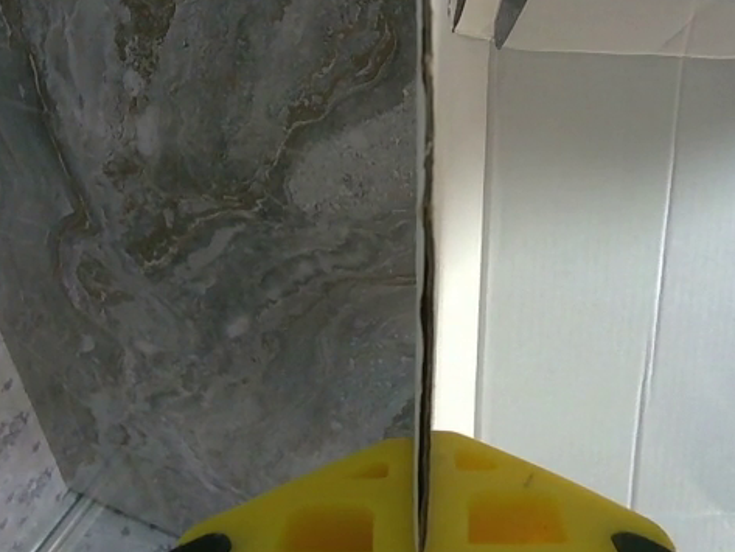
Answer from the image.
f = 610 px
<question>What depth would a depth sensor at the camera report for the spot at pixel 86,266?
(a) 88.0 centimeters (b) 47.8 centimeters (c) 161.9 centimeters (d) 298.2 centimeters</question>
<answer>(b) 47.8 centimeters</answer>
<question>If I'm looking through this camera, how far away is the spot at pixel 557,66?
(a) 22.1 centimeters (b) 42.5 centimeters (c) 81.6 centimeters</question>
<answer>(a) 22.1 centimeters</answer>
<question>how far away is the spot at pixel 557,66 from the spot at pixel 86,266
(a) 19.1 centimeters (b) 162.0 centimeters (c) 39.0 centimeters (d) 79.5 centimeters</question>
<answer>(c) 39.0 centimeters</answer>
